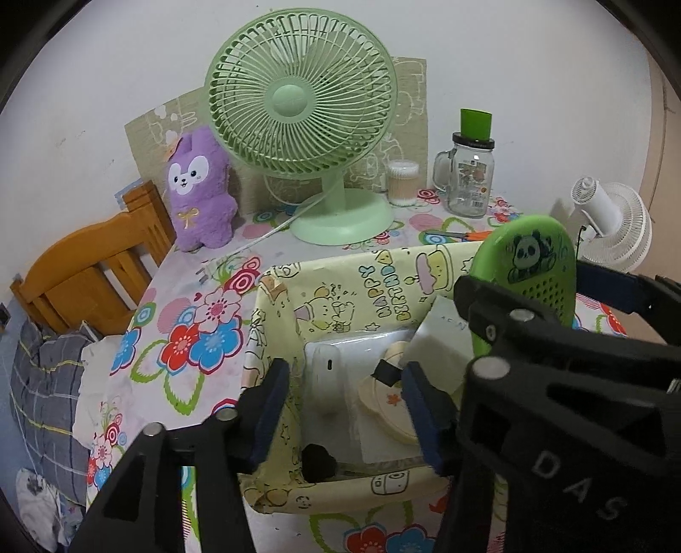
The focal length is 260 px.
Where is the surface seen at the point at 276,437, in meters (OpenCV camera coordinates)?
(-0.036, 0.075, 0.123)

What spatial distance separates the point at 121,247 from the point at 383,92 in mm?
609

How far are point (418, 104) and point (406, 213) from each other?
0.227 metres

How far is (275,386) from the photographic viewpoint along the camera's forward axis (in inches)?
3.55

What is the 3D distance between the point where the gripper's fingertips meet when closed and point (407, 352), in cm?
5.9

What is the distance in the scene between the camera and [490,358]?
0.049 metres

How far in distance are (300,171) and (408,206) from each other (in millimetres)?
228

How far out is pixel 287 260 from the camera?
0.359 m

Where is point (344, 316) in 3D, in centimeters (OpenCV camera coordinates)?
(0.1, 1.6, 21.6)

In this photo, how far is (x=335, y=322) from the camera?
0.221 m

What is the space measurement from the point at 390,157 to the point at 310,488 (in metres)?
0.521

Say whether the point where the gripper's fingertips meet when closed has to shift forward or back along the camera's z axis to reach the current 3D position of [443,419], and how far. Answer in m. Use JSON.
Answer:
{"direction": "back", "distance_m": 0.059}

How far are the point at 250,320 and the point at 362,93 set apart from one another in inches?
10.76

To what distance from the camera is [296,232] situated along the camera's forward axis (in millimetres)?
397

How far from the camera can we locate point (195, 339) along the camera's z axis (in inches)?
10.73

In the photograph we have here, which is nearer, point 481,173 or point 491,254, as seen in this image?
point 491,254

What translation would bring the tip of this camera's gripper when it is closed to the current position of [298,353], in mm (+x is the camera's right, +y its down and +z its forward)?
(-37, 11, 80)

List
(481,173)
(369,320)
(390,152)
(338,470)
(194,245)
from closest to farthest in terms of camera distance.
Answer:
(338,470) < (369,320) < (481,173) < (194,245) < (390,152)

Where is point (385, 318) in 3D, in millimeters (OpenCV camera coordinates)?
(37, 18, 223)

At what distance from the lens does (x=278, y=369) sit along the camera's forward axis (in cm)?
9.9

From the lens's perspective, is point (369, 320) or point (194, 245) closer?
point (369, 320)

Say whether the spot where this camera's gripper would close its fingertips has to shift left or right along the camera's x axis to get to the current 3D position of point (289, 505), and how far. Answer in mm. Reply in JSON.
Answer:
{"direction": "left", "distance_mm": 21}

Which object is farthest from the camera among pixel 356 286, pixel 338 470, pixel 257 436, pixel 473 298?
pixel 356 286

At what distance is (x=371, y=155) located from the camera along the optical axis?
44.8 centimetres

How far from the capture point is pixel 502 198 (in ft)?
1.488

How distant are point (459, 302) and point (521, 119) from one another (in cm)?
61.3

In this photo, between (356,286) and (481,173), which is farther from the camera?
(481,173)
